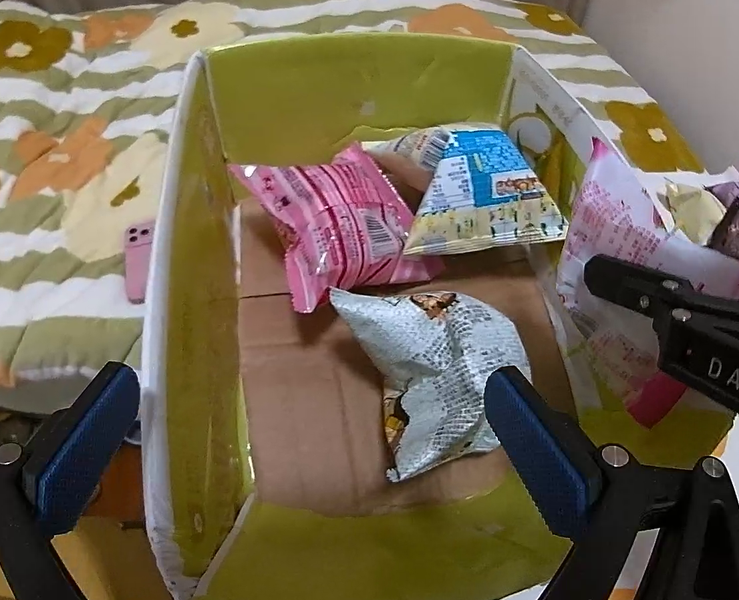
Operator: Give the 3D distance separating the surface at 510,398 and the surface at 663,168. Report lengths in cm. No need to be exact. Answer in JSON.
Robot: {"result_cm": 88}
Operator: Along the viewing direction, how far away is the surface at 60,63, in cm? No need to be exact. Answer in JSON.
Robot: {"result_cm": 63}
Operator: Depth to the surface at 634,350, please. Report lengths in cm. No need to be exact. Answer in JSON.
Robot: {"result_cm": 16}
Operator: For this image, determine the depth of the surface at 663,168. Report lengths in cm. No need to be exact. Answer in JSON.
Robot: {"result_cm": 68}
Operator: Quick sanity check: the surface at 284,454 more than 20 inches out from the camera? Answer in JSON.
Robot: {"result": false}
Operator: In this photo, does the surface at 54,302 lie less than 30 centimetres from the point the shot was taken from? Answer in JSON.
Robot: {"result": false}
